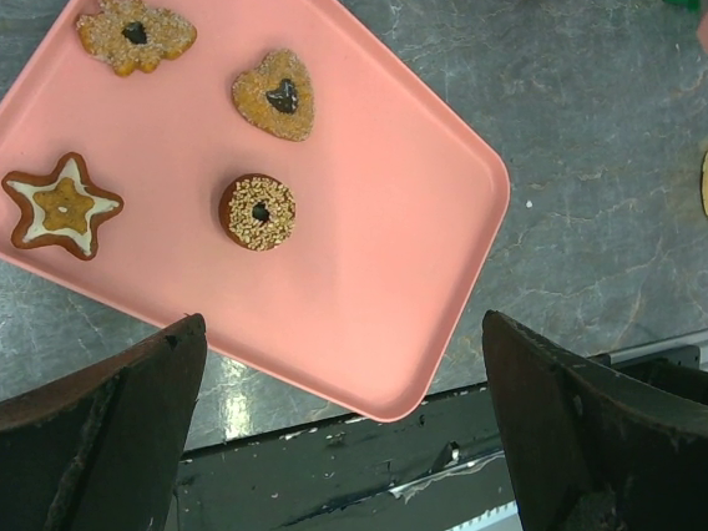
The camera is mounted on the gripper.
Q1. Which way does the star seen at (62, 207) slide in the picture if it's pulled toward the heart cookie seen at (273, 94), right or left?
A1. right

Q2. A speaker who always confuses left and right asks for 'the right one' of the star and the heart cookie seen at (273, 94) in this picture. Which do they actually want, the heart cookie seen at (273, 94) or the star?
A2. the star

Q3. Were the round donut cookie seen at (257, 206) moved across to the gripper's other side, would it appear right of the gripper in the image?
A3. yes

